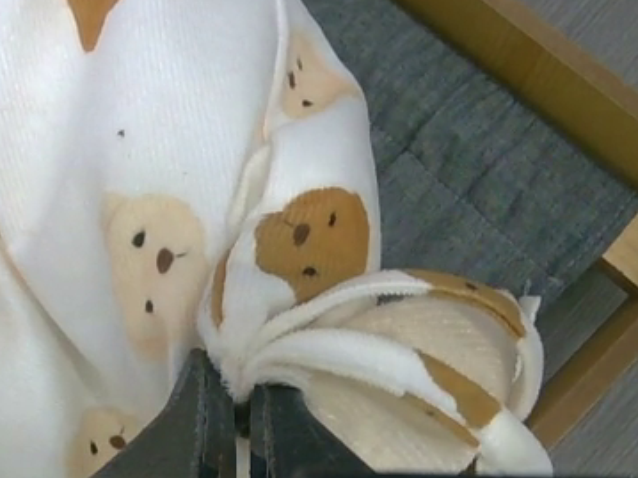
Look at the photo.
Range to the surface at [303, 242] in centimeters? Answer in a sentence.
The camera depth at the surface at [303, 242] is 15.2 centimeters.
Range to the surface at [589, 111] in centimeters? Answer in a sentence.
The camera depth at the surface at [589, 111] is 29.4 centimeters.
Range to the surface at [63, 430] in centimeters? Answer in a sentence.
The camera depth at the surface at [63, 430] is 19.4 centimeters.
